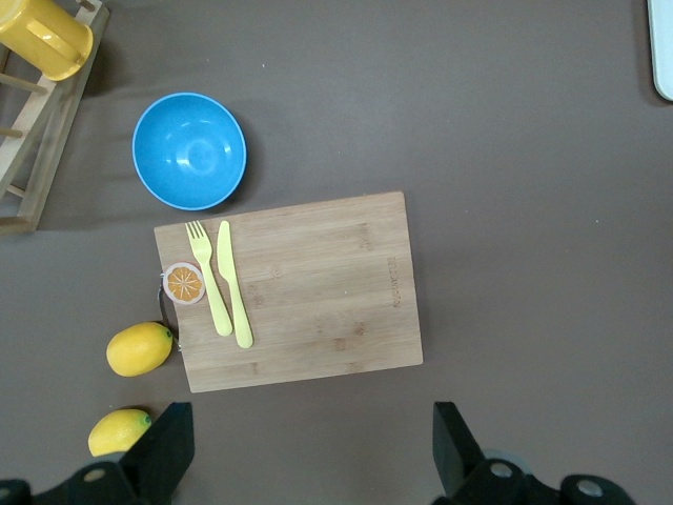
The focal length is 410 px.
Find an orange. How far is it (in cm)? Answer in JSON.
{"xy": [183, 279], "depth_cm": 54.2}
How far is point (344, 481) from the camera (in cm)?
60.7
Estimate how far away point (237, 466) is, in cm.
60.5
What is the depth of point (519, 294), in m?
0.56
